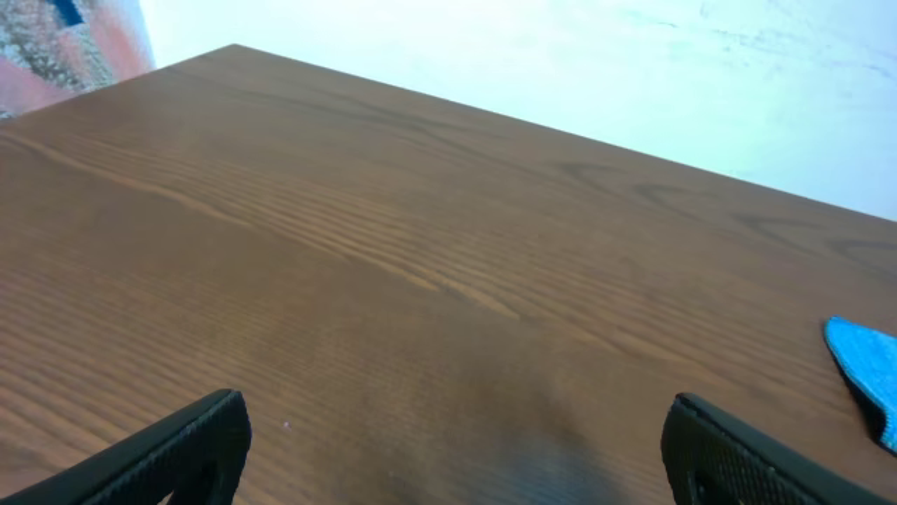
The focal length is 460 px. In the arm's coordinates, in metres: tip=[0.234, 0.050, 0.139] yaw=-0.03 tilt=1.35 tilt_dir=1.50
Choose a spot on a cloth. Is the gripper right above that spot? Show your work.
Cloth: pixel (864, 348)
Going straight down, the gripper lands: below the picture
Offset right in the picture ~ 0.340 m
Offset up in the picture ~ 0.169 m
Picture right, in the arm's axes = (cos(yaw), sin(yaw)) = (cos(-0.03), sin(-0.03)) = (1.000, -0.030)
Picture up, in the arm's axes = (-sin(yaw), cos(yaw)) = (0.030, 1.000)
Move = offset right * picture right + offset up * picture up = 0.340 * (1.000, -0.030) + 0.169 * (0.030, 1.000) = (0.345, 0.159) m
Target = tip + move = (0.234, 0.050) + (0.345, 0.159) = (0.579, 0.209) m
Distance to move = sqrt(0.345**2 + 0.159**2) = 0.380 m
Lined up (within 0.02 m)? 0.380 >= 0.02, so no
